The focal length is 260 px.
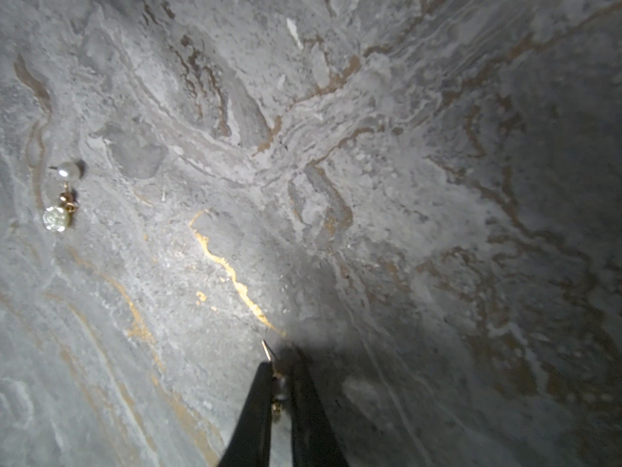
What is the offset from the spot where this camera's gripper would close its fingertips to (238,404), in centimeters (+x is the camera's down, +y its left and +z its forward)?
(1.5, 2.0, 0.7)

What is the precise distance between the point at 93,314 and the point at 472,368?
0.497 ft

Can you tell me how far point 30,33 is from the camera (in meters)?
0.104

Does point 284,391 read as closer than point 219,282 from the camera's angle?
Yes

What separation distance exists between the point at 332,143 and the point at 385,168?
20 millimetres

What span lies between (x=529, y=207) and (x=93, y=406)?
186 millimetres

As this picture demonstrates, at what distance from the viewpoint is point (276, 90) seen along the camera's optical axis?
96mm

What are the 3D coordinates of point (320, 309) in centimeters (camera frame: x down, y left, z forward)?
(2.6, -0.3, 9.8)

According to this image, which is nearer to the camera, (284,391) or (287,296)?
(284,391)

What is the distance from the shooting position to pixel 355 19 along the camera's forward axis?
0.092 meters

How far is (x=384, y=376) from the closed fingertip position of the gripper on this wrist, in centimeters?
3.5

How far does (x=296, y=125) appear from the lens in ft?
0.314

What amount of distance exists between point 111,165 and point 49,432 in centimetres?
12.1

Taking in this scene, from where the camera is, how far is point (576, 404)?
0.093m

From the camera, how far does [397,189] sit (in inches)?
3.69

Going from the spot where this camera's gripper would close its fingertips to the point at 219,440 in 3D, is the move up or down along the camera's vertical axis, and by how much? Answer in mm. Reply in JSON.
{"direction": "down", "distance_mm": 30}

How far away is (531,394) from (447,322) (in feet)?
0.106

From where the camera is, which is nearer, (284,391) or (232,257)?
(284,391)

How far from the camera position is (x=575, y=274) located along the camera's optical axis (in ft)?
0.298

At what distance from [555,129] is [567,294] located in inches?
1.90

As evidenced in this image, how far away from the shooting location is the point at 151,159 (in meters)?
0.101

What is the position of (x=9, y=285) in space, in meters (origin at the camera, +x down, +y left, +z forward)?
(0.023, 0.144, 0.111)

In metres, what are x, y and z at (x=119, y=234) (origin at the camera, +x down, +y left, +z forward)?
(0.000, 0.083, 0.104)

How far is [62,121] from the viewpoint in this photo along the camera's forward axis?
104 mm

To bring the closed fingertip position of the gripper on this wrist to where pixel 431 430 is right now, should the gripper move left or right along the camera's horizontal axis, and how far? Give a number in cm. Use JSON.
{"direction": "right", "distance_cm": 5.1}
